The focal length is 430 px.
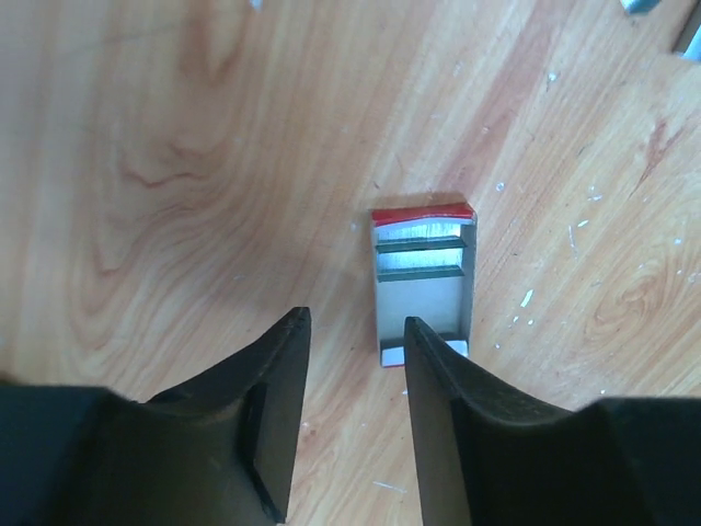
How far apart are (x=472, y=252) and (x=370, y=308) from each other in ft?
0.16

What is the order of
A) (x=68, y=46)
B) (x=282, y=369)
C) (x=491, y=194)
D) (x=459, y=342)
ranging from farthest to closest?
(x=459, y=342)
(x=491, y=194)
(x=68, y=46)
(x=282, y=369)

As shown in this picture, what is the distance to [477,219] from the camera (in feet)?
0.50

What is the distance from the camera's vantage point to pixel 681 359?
211 mm

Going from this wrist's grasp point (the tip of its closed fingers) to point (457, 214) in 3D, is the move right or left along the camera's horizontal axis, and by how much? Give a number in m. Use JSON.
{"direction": "right", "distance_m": 0.036}

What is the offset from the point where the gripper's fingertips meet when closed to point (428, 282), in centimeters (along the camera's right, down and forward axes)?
(2.9, -1.3, 1.8)

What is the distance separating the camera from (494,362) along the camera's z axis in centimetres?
20.0

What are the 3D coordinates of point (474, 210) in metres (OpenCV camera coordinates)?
(0.045, -0.021, 0.163)

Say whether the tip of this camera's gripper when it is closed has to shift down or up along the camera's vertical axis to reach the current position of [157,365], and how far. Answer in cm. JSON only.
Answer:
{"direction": "down", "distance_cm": 2.4}

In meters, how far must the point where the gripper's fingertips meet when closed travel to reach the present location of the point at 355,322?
0.03

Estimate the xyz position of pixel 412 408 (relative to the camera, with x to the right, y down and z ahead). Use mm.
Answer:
(16, 41, 124)

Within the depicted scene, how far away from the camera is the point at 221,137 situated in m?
0.14

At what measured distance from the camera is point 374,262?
16.6cm

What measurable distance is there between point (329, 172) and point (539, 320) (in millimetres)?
115

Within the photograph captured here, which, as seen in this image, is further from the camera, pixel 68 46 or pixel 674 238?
pixel 674 238

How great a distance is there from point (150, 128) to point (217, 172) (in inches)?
0.97

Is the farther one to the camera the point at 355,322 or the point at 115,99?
the point at 355,322

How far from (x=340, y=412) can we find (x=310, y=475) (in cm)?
4.8

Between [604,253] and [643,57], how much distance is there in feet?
0.24

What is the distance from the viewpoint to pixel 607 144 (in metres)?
0.15

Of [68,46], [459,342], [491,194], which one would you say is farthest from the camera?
[459,342]

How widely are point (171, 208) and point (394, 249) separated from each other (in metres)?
0.08

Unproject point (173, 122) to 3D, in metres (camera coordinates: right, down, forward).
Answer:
(-0.060, -0.047, 0.138)

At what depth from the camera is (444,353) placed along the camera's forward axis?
0.340ft

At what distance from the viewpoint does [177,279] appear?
165 mm

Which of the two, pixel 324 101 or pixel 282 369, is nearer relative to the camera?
pixel 282 369

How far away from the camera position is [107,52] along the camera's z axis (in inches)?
5.00
